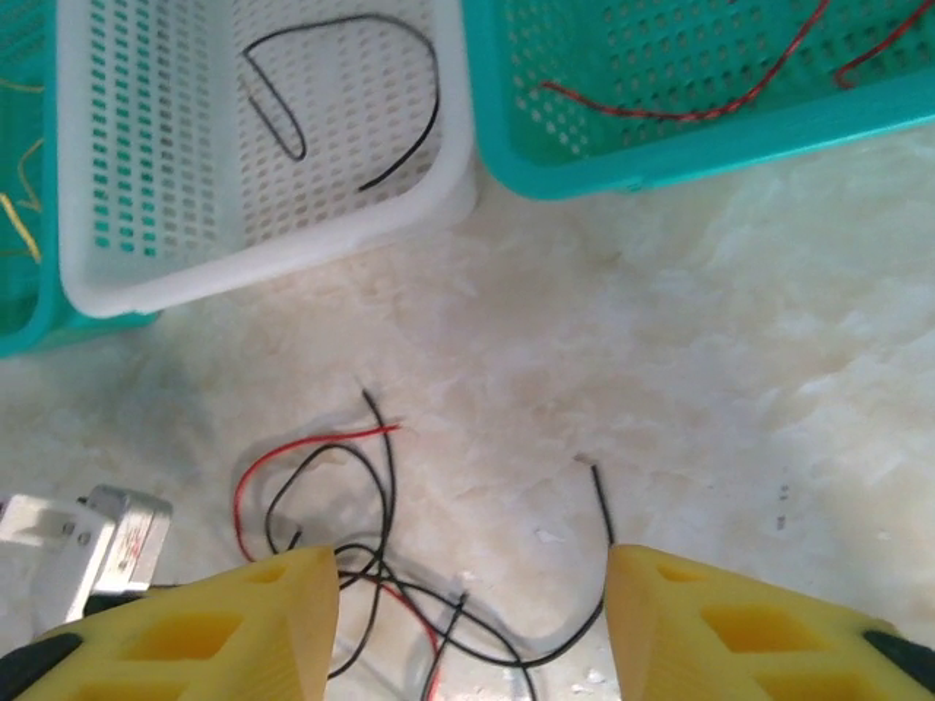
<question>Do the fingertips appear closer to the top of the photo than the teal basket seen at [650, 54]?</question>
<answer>no</answer>
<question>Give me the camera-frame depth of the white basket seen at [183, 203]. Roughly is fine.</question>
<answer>about 16 inches</answer>
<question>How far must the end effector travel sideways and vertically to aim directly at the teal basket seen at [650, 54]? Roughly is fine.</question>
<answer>4 inches right, then 3 inches up</answer>
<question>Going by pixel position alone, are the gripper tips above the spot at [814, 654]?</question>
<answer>yes</answer>
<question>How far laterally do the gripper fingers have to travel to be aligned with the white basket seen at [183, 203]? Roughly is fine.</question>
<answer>8 inches left</answer>
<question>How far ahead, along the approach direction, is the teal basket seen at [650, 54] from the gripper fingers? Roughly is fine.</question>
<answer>about 11 inches</answer>
